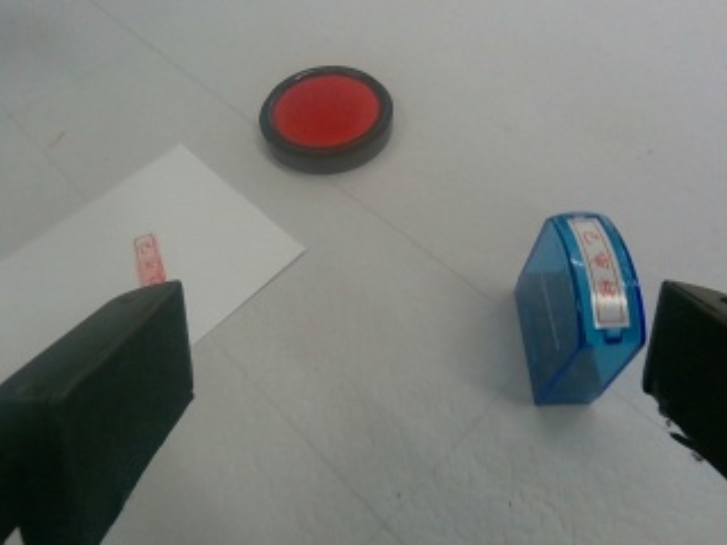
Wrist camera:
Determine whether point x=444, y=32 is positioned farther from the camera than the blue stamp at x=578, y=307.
yes
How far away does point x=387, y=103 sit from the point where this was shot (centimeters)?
around 25.3 centimeters
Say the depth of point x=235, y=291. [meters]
around 0.215 meters
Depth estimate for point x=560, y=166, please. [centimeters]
around 23.8 centimeters
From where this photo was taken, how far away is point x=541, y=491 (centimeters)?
around 16.5 centimeters
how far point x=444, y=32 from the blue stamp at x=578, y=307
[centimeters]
around 22.6 centimeters
